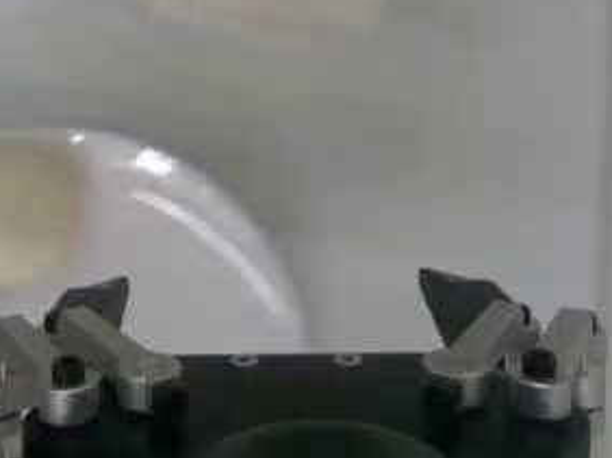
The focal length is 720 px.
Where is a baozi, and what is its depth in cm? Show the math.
Location: (1, 211)
Edge pixels: (7, 133), (7, 285)
Apparent span = 285 − 133 = 152 px
Real span ≈ 8.9 cm
Depth = focal length × real span / apparent span = 720 × 8.9 / 152 = 42.2 cm
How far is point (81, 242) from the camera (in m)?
0.424
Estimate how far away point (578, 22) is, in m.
0.533
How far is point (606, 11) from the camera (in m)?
0.539
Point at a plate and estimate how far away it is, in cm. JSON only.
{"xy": [179, 233], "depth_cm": 43.3}
